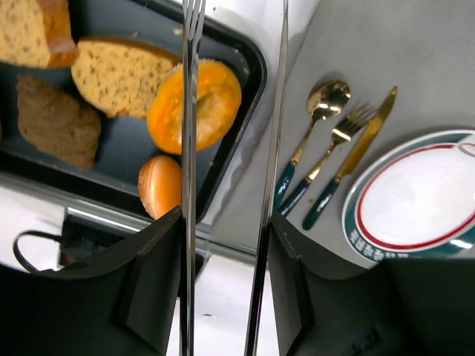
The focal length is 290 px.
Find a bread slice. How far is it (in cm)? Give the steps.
Location: (119, 73)
Opposite edges: (110, 117), (131, 41)
Size in the image = sqrt((131 - 110)^2 + (117 - 41)^2) = 79 px
Real size ≈ 7.9 cm
Depth = focal length * real size / size in the image = 290 * 7.9 / 79 = 29.0 cm
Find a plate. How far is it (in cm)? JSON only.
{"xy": [410, 207], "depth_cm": 36.4}
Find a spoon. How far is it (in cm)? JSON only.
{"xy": [329, 96], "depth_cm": 28.5}
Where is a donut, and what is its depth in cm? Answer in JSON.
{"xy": [220, 94], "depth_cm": 26.7}
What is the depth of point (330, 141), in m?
0.32
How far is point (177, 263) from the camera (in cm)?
12.7
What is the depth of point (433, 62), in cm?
27.3
